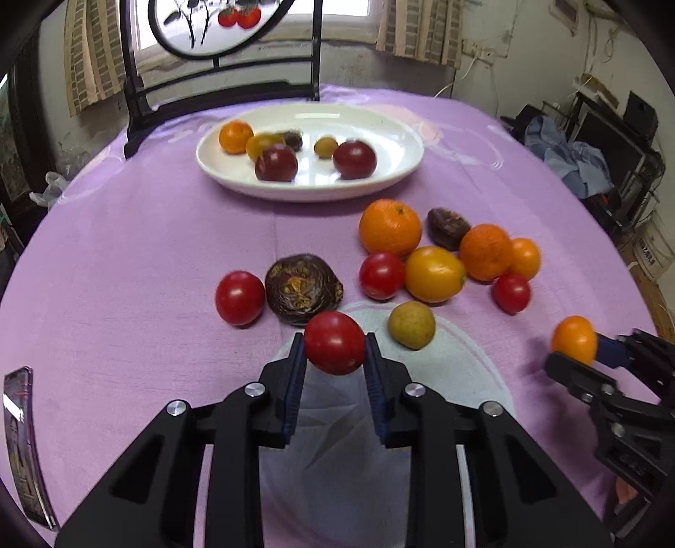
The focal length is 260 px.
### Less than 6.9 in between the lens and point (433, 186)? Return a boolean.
False

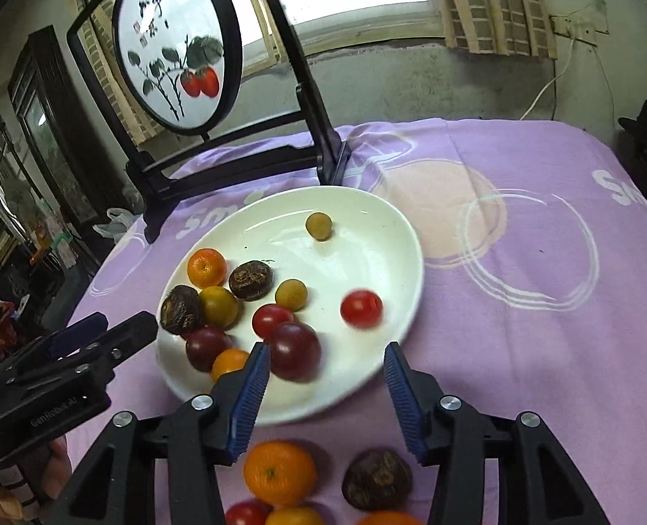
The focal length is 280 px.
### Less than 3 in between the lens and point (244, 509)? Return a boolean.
False

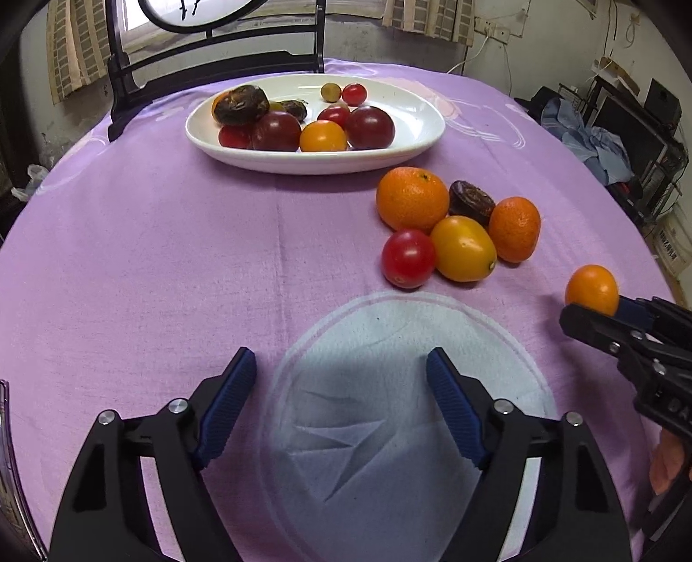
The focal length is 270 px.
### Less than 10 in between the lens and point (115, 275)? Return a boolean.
True

